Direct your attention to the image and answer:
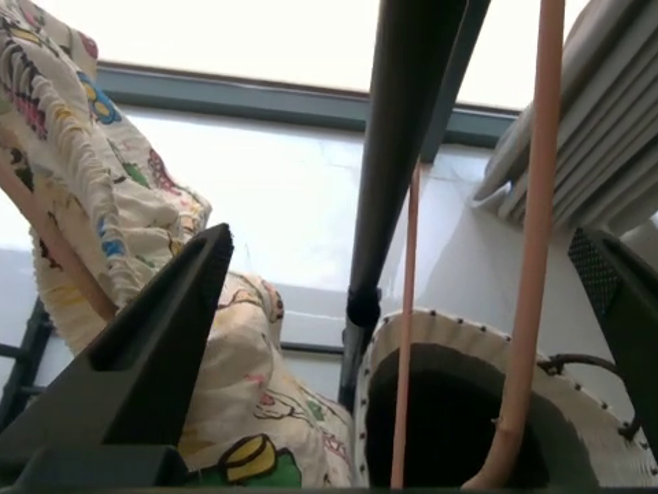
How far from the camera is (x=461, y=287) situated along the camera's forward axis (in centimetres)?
119.3

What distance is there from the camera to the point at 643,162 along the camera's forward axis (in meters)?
0.940

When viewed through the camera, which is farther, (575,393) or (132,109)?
(132,109)

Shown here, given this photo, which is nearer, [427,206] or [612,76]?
[612,76]

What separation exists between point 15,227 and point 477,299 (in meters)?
1.228

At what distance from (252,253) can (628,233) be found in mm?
1087

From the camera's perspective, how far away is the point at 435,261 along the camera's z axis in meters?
1.221

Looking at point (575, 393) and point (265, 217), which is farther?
point (265, 217)

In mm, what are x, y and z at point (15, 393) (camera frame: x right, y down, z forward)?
(-707, 331, 1052)

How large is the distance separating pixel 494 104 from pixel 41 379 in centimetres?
142.1

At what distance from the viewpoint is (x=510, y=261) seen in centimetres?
122.2

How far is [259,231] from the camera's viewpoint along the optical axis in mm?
1175

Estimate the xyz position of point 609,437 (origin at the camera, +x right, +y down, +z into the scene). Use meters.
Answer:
(0.438, 0.298, 0.658)

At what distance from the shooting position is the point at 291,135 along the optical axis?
128.9cm

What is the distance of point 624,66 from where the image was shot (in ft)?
2.403

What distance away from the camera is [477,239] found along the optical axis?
1.249 meters

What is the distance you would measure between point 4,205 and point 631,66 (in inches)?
58.21

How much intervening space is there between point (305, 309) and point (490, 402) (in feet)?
1.572

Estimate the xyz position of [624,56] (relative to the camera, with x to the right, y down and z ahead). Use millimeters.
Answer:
(504, -325, 716)

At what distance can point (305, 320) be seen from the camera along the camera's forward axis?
1.104m

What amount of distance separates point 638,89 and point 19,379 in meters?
1.431
